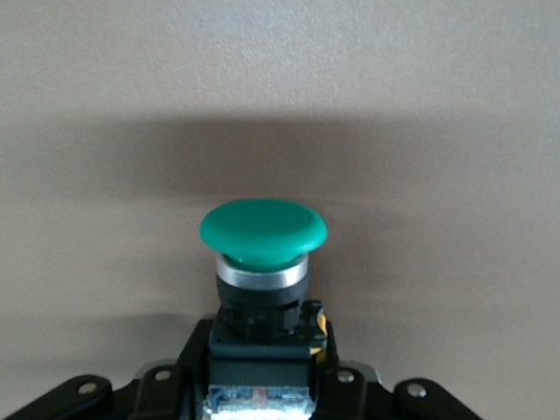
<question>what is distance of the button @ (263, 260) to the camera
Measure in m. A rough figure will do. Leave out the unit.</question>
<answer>0.12</answer>
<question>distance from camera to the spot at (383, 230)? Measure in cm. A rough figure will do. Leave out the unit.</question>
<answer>15</answer>
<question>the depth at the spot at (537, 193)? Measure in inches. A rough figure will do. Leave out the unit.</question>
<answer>6</answer>
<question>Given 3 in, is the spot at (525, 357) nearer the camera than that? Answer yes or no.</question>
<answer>no</answer>
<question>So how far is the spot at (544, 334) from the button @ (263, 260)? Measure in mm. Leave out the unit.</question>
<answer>122</answer>
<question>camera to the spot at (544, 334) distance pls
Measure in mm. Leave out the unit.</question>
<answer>158</answer>
